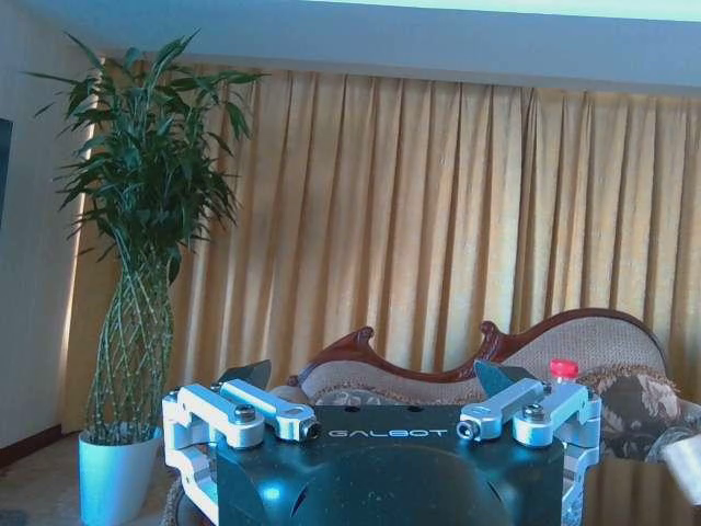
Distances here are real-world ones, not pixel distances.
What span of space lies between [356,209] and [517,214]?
94.0 cm

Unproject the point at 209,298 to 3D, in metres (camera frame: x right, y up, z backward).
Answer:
(-0.861, -0.182, -2.600)

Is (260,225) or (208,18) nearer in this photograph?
(208,18)

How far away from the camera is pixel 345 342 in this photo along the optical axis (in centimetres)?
199.6

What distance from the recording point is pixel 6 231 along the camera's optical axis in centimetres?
211.9

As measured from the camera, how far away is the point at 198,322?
2584 mm

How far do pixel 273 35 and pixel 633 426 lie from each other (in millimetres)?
2362

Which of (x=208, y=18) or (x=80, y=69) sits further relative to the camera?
(x=80, y=69)

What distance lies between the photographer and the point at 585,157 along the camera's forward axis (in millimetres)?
2562

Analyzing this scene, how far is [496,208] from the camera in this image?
2.533 metres

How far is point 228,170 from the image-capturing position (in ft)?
8.572

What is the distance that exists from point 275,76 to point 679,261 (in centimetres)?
265.1

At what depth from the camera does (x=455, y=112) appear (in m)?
2.580

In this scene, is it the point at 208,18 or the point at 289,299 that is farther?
the point at 289,299

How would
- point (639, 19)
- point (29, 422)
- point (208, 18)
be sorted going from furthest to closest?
point (29, 422) > point (208, 18) > point (639, 19)

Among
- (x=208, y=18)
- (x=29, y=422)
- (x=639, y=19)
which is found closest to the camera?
(x=639, y=19)

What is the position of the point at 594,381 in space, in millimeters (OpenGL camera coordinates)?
(952, -447, -1690)

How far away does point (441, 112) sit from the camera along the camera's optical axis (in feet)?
8.488

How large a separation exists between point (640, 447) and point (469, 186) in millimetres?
1543

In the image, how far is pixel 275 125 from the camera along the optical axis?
8.627 ft

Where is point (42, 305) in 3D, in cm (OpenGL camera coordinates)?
(-172.9, -20.5, -238.5)

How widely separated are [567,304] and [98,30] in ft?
9.806

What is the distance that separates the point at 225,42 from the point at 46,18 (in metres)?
0.878
